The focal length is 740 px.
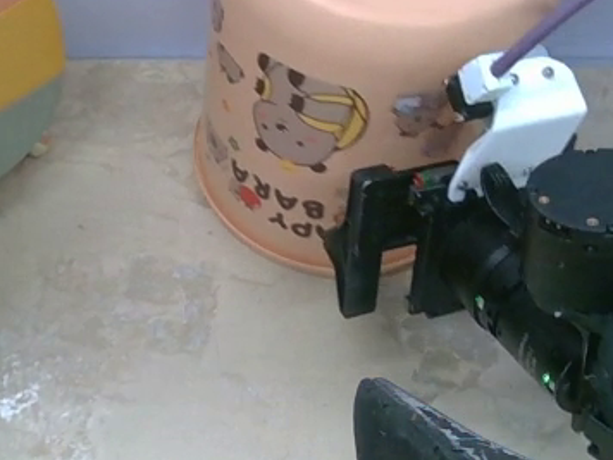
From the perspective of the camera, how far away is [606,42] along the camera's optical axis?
755mm

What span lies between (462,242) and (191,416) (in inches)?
9.22

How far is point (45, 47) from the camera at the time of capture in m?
0.522

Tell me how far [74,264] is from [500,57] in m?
0.352

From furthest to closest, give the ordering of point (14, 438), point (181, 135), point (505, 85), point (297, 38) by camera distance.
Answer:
point (181, 135) > point (14, 438) > point (297, 38) > point (505, 85)

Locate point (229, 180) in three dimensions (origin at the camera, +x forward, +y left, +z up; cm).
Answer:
(56.0, 5.9, 3.7)

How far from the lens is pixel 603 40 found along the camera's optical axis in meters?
0.752

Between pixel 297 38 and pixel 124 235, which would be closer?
pixel 297 38

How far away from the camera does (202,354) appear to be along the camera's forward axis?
55.3 centimetres

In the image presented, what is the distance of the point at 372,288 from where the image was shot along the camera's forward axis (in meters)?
0.460

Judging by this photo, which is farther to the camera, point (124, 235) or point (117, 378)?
point (124, 235)

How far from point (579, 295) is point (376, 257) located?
0.136m

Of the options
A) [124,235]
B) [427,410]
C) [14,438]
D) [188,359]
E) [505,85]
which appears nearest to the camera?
[427,410]

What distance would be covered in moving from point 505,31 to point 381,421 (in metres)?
0.352

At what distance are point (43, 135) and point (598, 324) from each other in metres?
0.478

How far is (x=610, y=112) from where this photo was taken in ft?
2.384

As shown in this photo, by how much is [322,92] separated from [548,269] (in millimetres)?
178

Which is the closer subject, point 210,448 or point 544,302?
point 544,302

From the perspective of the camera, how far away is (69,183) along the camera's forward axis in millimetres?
614

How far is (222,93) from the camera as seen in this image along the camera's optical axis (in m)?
0.504

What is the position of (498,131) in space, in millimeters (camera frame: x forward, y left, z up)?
(387, -91, 47)

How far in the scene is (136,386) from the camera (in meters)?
0.531

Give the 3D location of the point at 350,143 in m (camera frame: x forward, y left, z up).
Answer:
(0.481, -0.025, 0.053)
